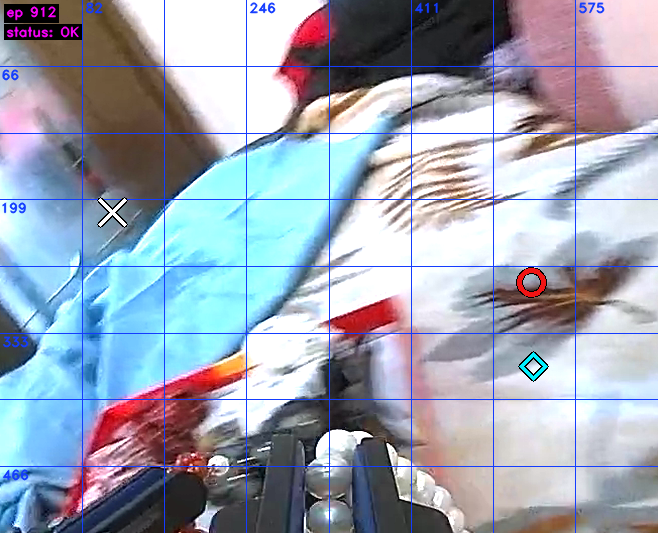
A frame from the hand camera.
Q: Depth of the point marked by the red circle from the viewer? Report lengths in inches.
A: 16.5 inches
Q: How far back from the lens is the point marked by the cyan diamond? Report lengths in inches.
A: 13.9 inches
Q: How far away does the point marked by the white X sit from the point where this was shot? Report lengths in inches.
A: 48.4 inches
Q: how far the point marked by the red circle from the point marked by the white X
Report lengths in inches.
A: 39.7 inches
